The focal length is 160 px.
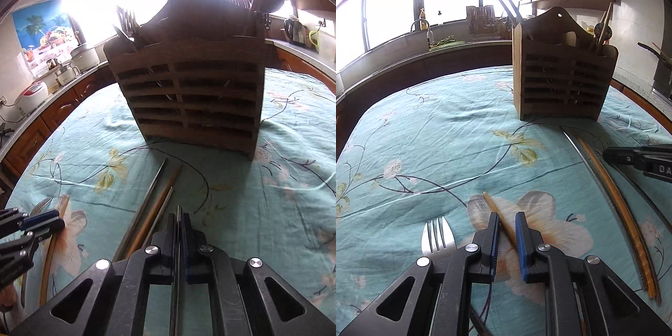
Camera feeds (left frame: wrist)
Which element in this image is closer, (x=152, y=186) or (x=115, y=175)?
(x=152, y=186)

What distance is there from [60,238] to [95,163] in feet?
0.339

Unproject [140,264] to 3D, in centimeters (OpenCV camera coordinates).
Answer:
(-1.4, 4.4, 6.3)

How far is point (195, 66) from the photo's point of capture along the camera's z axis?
9.7 centimetres

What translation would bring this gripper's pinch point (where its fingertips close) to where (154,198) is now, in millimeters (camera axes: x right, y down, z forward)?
(-19, -17, 9)

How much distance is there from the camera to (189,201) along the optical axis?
12.5 centimetres

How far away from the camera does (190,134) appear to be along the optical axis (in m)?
0.156

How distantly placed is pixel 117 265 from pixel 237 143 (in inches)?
5.22

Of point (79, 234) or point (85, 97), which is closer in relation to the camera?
point (79, 234)

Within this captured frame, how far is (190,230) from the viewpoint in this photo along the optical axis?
8.9 cm

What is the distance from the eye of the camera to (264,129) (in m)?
0.155

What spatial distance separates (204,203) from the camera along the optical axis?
120 millimetres

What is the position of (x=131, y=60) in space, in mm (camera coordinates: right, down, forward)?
(-33, -94, 113)

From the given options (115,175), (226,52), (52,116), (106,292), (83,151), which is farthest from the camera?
(52,116)

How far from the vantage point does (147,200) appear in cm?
13.7

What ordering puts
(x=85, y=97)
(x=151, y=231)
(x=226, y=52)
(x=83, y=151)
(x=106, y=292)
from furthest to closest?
(x=85, y=97) > (x=83, y=151) > (x=151, y=231) > (x=226, y=52) > (x=106, y=292)

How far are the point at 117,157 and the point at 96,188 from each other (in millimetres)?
45

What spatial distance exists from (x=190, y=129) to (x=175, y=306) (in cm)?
15.0

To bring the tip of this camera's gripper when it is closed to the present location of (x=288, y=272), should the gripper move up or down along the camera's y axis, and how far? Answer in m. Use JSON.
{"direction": "down", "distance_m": 0.025}

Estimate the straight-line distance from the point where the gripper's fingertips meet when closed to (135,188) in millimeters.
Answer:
52

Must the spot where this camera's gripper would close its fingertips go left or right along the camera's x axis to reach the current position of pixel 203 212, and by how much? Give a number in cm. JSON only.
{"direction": "right", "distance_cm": 2.0}

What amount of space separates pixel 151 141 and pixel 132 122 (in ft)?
0.222

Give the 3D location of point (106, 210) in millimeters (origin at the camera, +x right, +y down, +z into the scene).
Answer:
(-60, 40, 141)

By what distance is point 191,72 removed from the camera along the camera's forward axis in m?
0.102

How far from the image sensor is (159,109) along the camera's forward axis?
0.149 meters

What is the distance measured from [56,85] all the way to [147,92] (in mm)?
1458
